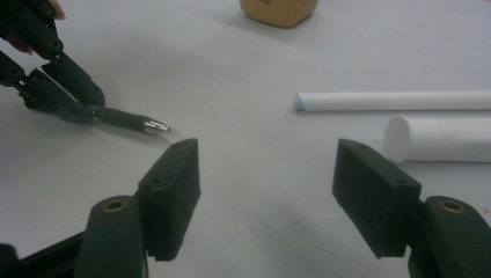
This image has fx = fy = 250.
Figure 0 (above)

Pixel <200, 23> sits 0.287m from the camera.
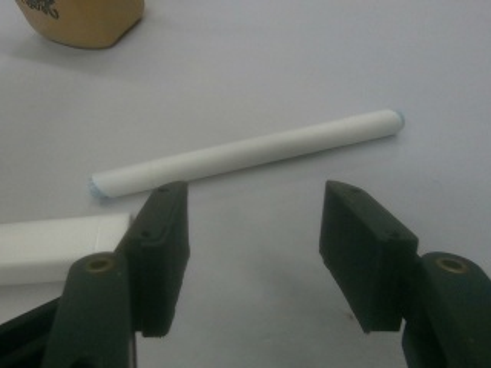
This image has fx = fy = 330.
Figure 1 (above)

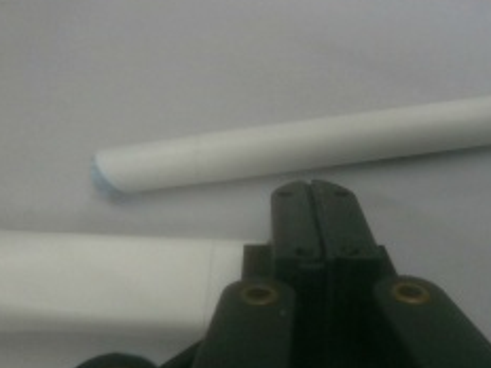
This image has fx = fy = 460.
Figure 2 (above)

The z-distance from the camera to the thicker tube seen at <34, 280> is 0.109m.
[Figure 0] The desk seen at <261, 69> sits 0.219m from the camera.
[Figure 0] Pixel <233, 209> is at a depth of 0.136m.
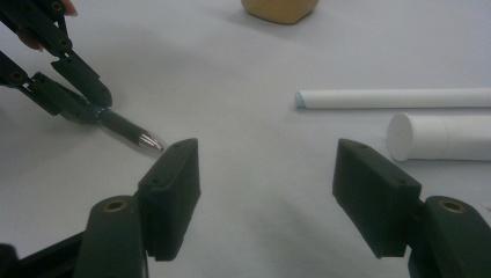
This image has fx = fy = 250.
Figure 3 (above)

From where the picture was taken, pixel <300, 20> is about 0.268m away.
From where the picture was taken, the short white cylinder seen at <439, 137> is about 0.132m away.
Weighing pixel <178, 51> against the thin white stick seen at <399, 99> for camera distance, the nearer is the thin white stick seen at <399, 99>.
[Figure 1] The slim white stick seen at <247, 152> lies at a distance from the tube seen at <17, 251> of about 0.098m.
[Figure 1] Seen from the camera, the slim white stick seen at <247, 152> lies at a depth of 0.150m.
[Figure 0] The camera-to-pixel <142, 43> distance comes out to 0.266m.
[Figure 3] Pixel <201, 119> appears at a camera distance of 0.180m.
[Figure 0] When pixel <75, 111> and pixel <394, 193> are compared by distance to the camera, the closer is pixel <394, 193>.
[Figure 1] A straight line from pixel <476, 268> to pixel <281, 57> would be 0.170m long.
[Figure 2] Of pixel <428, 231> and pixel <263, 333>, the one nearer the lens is pixel <263, 333>.
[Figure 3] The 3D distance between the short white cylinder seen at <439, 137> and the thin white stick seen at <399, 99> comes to 0.043m.
